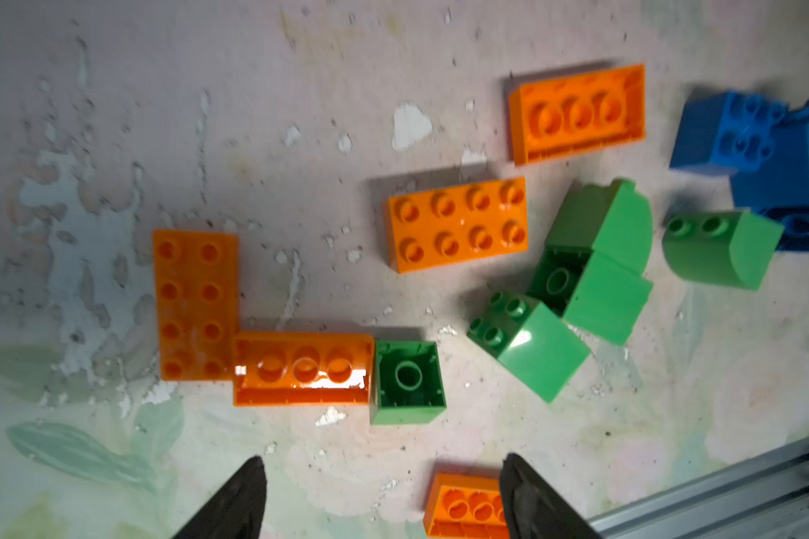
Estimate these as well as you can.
If a robot asked for the leftmost of the blue block at pixel (x=724, y=143) and the green block at pixel (x=520, y=333) picked the blue block at pixel (x=724, y=143), did it make a mistake?
=> yes
Seen from the camera, does reaching the green block at pixel (x=520, y=333) from its left put the hand between the blue block at pixel (x=724, y=143) and the green block at pixel (x=520, y=333)?
=> no
